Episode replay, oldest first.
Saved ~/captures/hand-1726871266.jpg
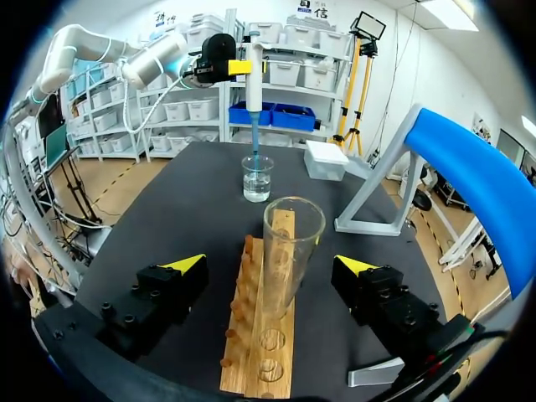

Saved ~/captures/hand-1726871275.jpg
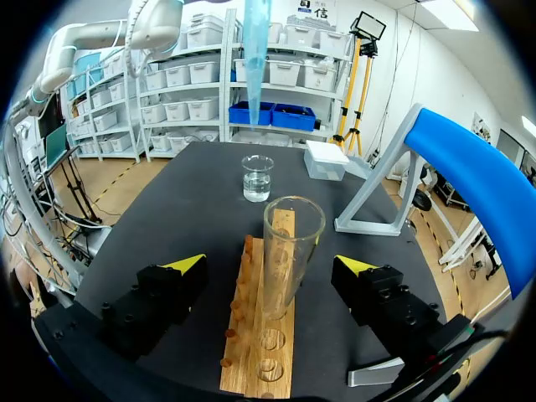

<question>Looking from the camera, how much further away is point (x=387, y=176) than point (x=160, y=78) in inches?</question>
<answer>about 33.2 inches</answer>
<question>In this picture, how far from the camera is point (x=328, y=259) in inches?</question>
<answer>about 10.8 inches</answer>
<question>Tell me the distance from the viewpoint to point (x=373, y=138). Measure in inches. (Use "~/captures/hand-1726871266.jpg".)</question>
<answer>about 83.4 inches</answer>
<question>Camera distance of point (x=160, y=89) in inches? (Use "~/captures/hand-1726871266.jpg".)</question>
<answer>about 55.8 inches</answer>
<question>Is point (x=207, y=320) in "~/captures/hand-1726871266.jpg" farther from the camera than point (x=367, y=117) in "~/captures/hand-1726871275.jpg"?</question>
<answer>no</answer>
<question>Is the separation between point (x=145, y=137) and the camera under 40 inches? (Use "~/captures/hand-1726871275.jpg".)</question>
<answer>no</answer>
